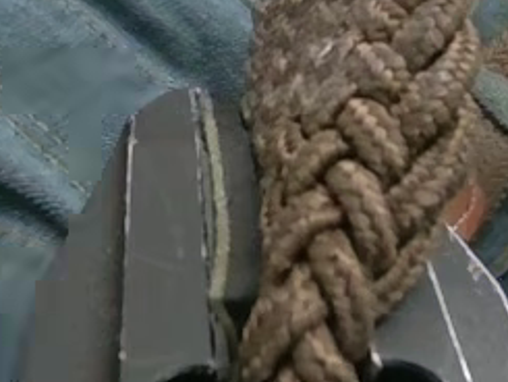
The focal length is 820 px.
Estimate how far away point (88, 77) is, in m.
0.221
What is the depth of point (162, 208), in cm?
6.8
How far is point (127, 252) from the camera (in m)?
0.065
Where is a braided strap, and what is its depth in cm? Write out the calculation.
Location: (363, 44)
Endpoints: (253, 136), (466, 154)
Apparent size = √((466 − 253)² + (154 − 136)²) = 214 px
True size ≈ 1.8 cm
Distance from the camera = focal length × true size ÷ apparent size = 820 × 1.8 ÷ 214 = 6.9 cm
